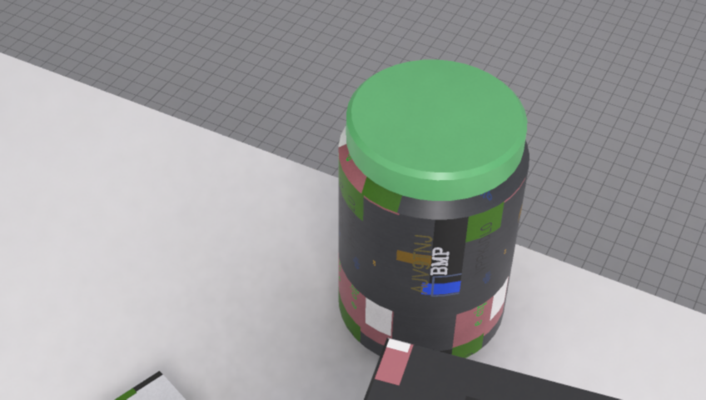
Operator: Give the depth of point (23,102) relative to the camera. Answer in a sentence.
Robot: The scene depth at point (23,102) is 61.7 cm.
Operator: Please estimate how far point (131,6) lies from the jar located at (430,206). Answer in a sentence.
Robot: The real-world distance between point (131,6) and the jar located at (430,206) is approximately 143.8 cm.
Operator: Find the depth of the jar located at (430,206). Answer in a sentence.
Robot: The range from the camera to the jar located at (430,206) is 41.8 cm.
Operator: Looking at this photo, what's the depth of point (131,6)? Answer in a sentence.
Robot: The camera's distance to point (131,6) comes out to 176.7 cm.
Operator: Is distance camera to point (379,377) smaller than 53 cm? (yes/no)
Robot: Yes
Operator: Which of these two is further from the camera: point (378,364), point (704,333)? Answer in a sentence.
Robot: Between point (378,364) and point (704,333), the greater distance from the camera belongs to point (704,333).
